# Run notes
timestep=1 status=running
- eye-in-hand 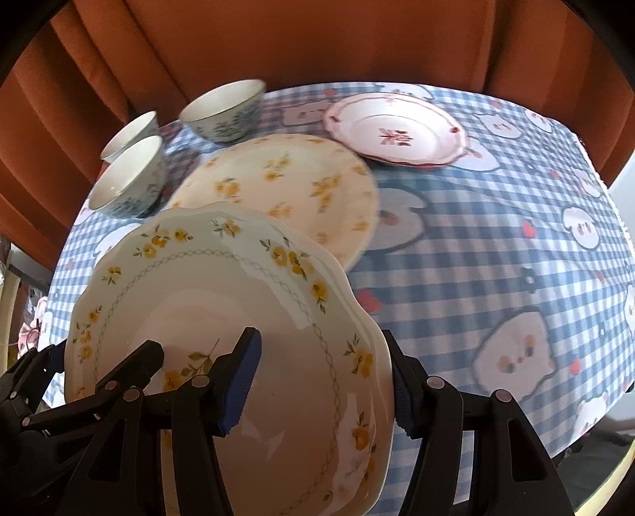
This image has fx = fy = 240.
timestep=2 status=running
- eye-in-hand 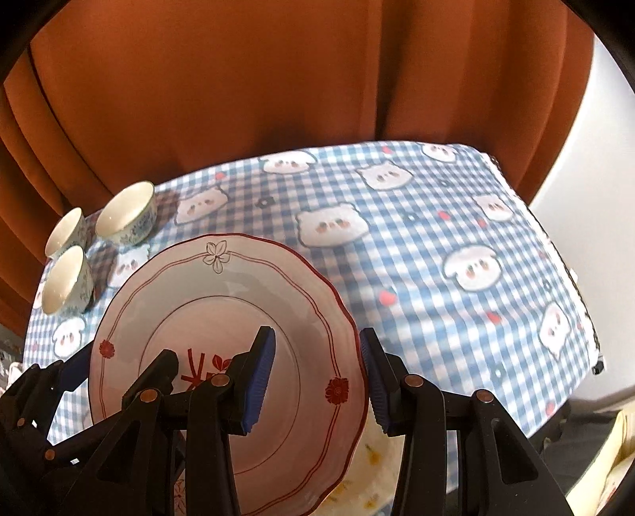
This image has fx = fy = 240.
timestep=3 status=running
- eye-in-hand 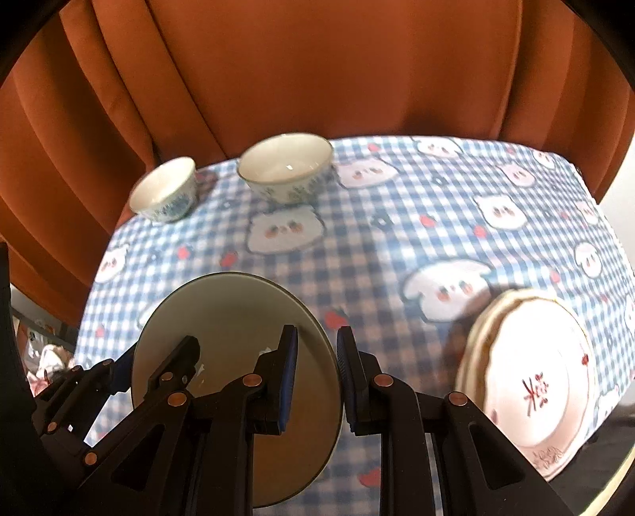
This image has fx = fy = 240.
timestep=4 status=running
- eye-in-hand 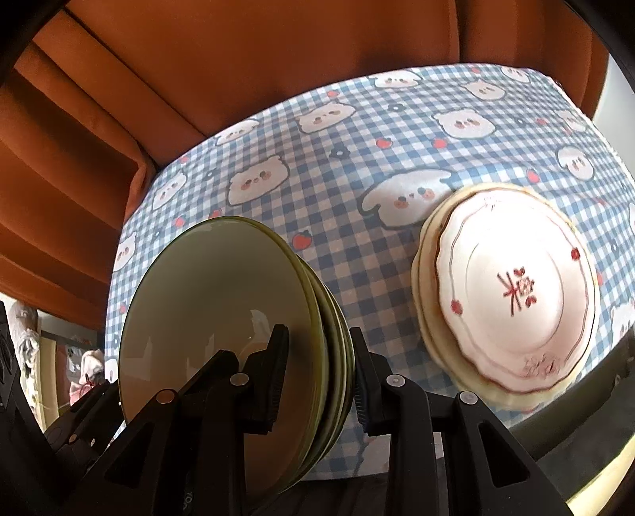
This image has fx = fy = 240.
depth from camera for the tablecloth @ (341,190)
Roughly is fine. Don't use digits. Twenty-eight centimetres.
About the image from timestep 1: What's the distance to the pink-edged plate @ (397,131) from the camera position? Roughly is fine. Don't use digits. Twenty-seven centimetres.
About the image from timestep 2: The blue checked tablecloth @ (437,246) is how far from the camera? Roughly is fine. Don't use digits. Thirty-two centimetres.
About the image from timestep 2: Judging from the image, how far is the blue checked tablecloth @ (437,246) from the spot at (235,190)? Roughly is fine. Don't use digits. Thirty-four centimetres.
